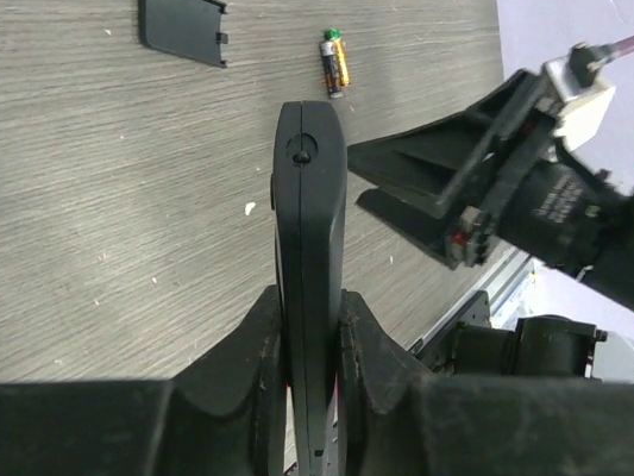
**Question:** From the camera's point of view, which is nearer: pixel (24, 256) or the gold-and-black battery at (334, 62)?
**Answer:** pixel (24, 256)

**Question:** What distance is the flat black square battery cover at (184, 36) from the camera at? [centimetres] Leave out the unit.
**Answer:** 29.4

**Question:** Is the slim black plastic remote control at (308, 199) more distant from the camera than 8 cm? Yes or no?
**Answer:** yes

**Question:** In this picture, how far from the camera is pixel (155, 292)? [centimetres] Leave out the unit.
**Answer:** 28.5

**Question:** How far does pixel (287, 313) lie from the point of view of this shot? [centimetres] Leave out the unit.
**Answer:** 10.4

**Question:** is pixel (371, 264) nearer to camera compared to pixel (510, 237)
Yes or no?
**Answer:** no

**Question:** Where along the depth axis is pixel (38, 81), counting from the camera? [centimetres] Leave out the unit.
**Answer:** 23.5

